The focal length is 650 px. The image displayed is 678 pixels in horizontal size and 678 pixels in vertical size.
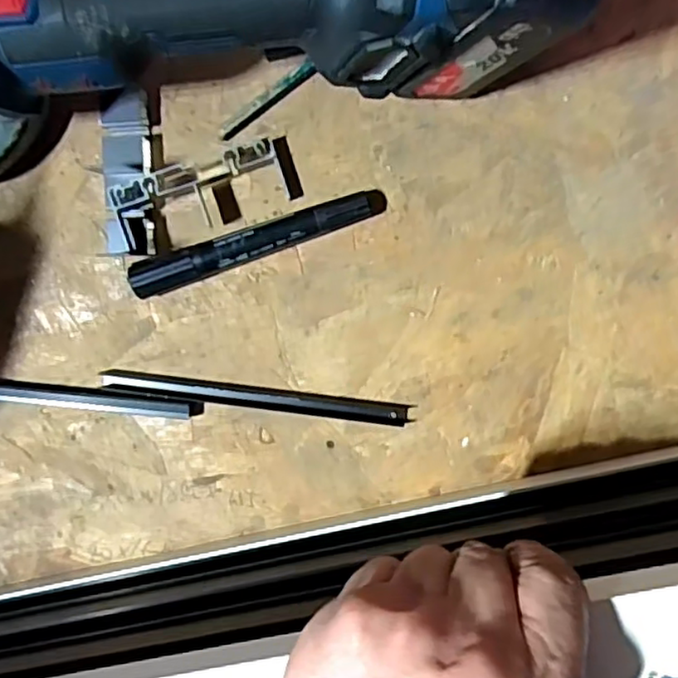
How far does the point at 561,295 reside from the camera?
0.354m

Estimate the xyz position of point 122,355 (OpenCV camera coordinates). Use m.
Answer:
(-0.129, 0.010, 0.388)

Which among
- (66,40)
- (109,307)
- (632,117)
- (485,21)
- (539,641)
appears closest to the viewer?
(539,641)

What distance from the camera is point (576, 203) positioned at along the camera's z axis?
348mm

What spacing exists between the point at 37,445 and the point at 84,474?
3.4cm

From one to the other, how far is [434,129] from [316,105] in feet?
0.218

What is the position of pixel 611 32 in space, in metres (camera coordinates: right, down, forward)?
(0.141, -0.158, 0.335)

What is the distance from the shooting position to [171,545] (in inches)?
15.55

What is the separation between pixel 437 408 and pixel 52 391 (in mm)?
225

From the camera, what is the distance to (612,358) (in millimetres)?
354

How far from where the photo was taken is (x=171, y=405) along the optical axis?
376 millimetres

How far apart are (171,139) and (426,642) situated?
0.294 m

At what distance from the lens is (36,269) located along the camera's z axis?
1.266 feet

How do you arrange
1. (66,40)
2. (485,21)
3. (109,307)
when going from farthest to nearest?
(109,307)
(66,40)
(485,21)

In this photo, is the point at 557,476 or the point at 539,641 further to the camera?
the point at 557,476

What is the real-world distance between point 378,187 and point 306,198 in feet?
0.133

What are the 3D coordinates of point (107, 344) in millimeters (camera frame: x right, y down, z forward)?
(-138, 3, 389)

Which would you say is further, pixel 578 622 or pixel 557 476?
pixel 557 476

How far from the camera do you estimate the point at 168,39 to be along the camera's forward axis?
284 millimetres

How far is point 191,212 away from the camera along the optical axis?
14.94 inches

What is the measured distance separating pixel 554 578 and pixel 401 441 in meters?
0.158

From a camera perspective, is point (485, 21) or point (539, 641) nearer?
point (539, 641)

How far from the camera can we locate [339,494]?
38.1cm
